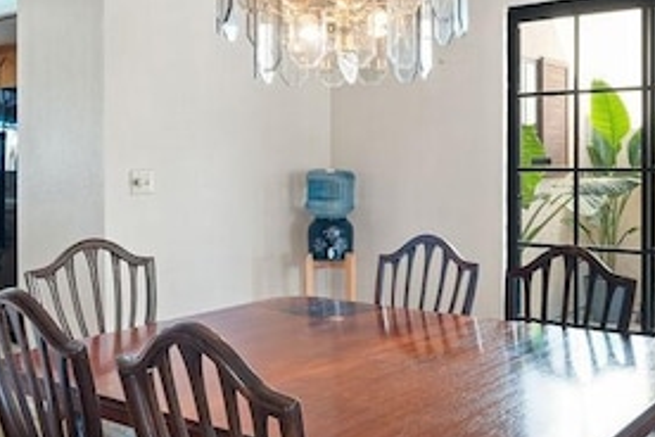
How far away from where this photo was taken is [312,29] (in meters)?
2.17

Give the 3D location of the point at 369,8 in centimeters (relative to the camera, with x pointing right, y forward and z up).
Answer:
(12, 212, 60)

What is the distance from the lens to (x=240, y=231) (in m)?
4.45

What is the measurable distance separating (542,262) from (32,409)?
160 centimetres

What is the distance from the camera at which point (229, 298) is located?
14.5ft

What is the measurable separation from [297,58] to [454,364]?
1.00 m

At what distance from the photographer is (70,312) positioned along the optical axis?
4.17 meters

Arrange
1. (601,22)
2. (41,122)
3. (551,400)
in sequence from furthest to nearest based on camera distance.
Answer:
(41,122)
(601,22)
(551,400)

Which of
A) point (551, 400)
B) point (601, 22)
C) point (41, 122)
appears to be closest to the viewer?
point (551, 400)

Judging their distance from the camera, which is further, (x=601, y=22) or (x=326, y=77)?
(x=601, y=22)

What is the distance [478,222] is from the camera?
398 centimetres

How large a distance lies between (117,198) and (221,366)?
2.78 metres

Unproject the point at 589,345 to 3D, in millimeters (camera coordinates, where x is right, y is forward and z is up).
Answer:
(760, 2083, -371)

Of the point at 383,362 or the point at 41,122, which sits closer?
the point at 383,362

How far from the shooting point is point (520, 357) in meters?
2.01

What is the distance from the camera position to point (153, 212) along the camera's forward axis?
4.06 meters

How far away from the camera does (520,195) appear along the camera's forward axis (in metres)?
3.89

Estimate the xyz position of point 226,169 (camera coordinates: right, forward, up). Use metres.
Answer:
(-0.52, 4.36, 0.28)

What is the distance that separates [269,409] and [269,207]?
339cm

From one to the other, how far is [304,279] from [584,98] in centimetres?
196

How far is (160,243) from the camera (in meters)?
4.10

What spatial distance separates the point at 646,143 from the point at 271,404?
2.73 meters
